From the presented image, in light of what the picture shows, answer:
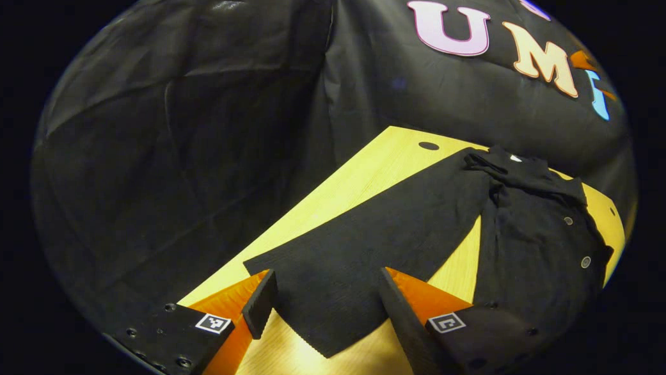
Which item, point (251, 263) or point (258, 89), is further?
point (258, 89)

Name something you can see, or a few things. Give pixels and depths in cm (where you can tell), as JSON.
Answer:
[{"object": "pale yellow wooden tabletop", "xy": [363, 178], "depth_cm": 29.7}, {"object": "long black fabric sleeve", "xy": [370, 249], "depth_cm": 18.5}, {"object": "black button-front garment", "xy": [535, 242]}]

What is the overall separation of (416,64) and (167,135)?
29.52 inches

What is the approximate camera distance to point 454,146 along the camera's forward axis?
41.0 centimetres

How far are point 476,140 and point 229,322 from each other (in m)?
0.80

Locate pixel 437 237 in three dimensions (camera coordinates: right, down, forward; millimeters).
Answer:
(114, 62, 195)

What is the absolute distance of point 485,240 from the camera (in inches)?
7.12

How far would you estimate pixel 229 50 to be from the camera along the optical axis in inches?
11.72

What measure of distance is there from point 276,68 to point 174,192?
42.3cm

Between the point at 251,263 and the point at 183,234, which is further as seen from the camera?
the point at 183,234

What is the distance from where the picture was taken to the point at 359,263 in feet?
0.56

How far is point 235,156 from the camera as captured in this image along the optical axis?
43.9 centimetres

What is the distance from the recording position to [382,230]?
0.673 feet

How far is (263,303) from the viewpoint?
0.331 ft

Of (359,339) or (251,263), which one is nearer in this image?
(359,339)

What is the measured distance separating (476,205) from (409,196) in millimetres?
103

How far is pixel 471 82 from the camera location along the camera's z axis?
1.556 ft

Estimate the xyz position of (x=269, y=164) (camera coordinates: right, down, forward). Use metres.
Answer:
(-0.182, -0.076, 0.560)
